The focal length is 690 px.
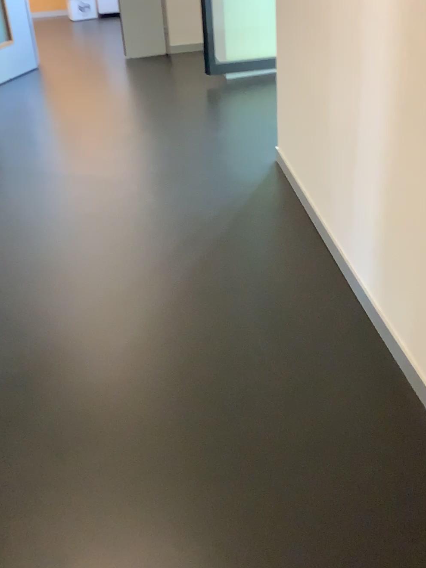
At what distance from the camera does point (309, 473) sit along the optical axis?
2006mm

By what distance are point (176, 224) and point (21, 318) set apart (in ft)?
3.22

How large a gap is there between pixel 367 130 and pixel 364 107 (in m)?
0.08

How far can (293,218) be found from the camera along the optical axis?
3.42 meters

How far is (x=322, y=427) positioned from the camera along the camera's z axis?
2.16 meters

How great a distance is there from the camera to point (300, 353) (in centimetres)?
249

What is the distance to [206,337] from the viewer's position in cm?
261

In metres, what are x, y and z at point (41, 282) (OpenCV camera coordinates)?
(-0.76, -0.01, 3.04)

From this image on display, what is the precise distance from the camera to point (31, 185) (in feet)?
13.3

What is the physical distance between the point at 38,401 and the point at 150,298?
706 mm

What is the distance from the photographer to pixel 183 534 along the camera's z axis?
1.85 m

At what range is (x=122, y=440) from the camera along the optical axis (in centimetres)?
217

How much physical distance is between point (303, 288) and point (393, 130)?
0.88 metres

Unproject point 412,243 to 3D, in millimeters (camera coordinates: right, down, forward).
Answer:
(620, -125, 2129)

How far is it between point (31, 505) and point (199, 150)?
2.82m

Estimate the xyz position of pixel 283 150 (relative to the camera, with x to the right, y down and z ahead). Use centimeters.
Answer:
(40, -75, 382)

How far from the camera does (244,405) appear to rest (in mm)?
2275
